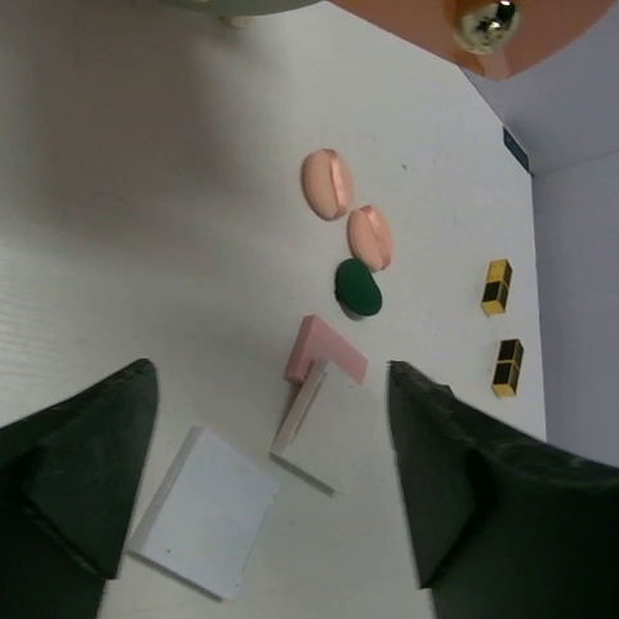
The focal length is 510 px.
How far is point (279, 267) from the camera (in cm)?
37.4
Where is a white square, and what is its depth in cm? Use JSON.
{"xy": [199, 528], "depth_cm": 28.4}
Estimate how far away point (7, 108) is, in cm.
24.9
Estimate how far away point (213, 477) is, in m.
0.29
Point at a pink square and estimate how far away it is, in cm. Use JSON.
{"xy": [319, 341], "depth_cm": 38.1}
